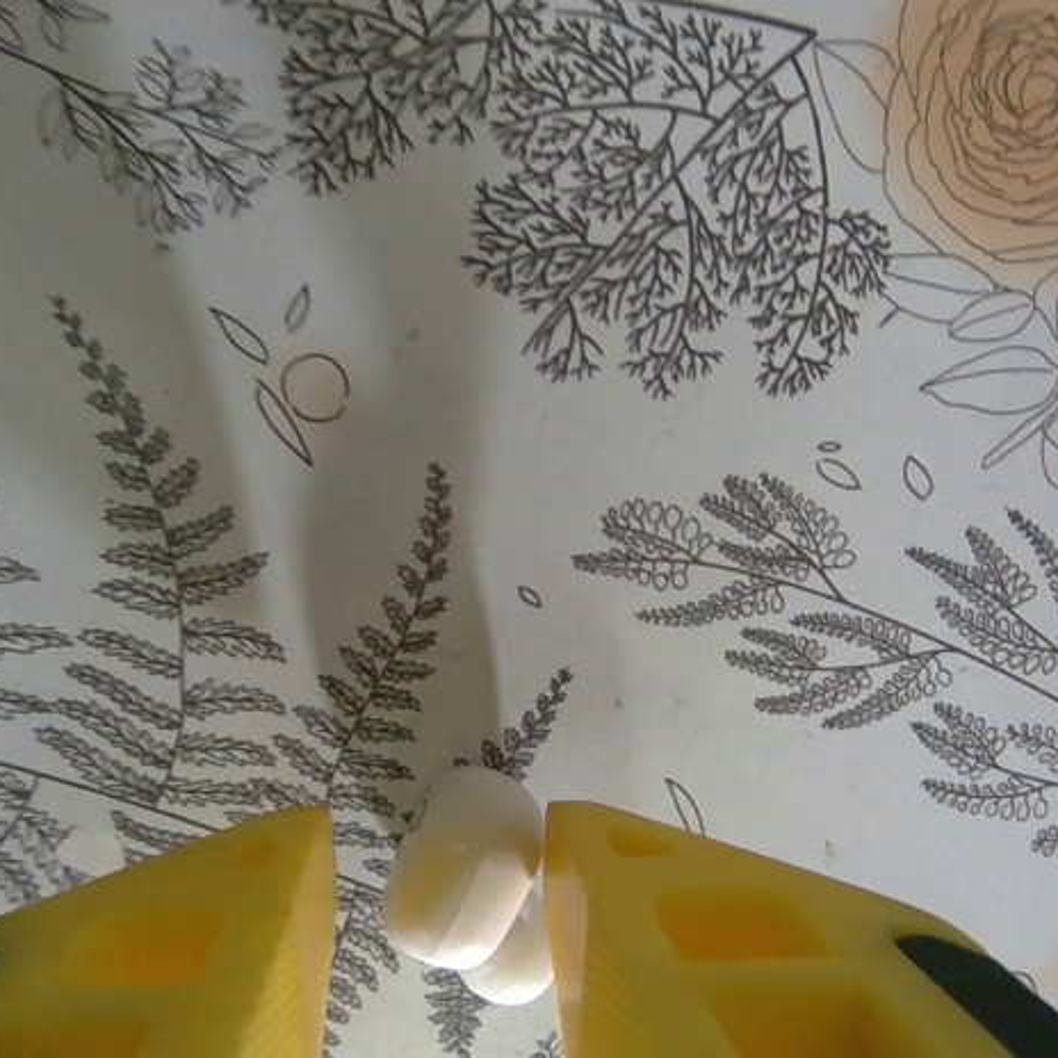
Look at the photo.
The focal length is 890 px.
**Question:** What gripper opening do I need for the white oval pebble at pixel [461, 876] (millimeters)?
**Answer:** About 14 millimeters.

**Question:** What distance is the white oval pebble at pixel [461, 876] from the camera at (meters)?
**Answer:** About 0.095 meters.

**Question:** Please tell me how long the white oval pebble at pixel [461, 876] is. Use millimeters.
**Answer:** About 22 millimeters.

